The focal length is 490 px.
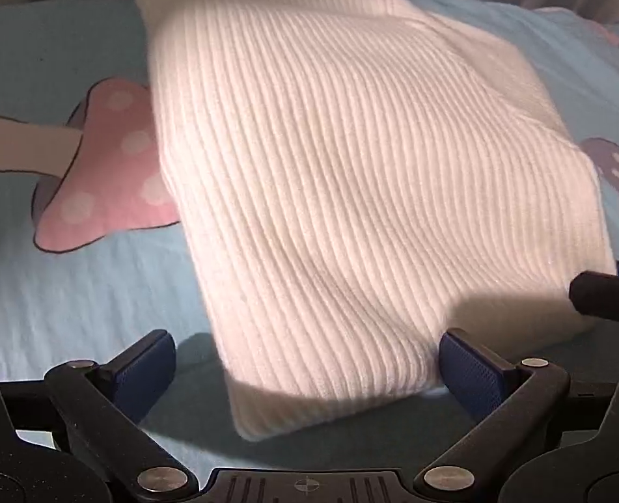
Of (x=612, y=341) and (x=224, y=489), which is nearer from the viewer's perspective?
(x=224, y=489)

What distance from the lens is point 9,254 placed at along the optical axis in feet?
0.534

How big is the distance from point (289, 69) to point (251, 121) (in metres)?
0.028

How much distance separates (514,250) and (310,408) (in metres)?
0.104

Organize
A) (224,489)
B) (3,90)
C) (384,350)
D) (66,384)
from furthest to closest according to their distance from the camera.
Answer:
(3,90) → (384,350) → (66,384) → (224,489)

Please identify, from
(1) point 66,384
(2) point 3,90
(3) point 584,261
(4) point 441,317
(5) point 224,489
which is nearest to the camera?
(5) point 224,489

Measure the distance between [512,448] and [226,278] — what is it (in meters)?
0.095

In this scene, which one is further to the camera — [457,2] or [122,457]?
[457,2]

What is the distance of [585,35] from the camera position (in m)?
0.372

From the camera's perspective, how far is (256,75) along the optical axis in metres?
0.169

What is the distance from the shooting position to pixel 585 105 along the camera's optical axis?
32.9 cm

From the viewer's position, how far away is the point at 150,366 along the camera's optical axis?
11.6 centimetres

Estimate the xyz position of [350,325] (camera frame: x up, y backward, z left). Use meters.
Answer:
(-0.021, -0.136, -0.012)

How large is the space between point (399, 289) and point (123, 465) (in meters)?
0.108

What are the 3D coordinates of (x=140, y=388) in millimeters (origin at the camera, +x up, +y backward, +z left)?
(-34, -109, 41)

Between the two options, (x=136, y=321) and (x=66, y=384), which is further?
(x=136, y=321)

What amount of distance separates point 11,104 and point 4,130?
0.019 m

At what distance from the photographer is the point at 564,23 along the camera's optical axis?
1.257ft

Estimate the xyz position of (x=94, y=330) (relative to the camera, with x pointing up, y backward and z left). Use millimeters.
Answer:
(-28, -154, 74)

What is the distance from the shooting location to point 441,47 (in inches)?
8.27

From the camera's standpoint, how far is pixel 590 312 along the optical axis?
0.174 metres

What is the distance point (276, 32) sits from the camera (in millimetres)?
183

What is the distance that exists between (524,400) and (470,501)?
3.1cm
